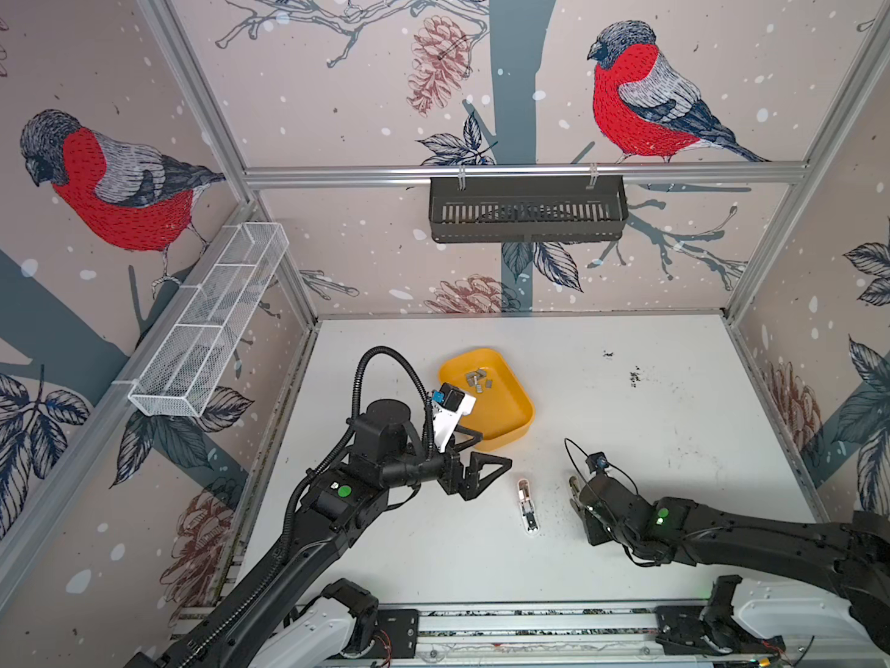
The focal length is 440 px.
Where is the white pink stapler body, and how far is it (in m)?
(528, 510), 0.867 m
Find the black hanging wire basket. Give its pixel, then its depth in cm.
(591, 209), 95.3 cm
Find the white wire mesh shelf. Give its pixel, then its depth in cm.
(175, 383), 70.7 cm
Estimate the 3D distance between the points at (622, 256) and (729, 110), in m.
0.380
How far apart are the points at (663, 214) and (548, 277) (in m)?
0.322
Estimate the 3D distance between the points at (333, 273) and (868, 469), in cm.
124.6
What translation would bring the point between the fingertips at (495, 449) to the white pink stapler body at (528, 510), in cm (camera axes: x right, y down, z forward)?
6.3, 15.4, 16.1
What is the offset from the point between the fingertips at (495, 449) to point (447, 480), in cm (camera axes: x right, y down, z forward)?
-6.8, 2.7, -7.7
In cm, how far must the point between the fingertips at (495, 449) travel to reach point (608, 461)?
21.5
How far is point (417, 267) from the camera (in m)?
1.162
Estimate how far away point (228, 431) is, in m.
0.926
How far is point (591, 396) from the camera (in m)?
1.069
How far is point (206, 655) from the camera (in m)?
0.406
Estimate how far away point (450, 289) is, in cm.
121.9
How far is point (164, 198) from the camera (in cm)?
76.5
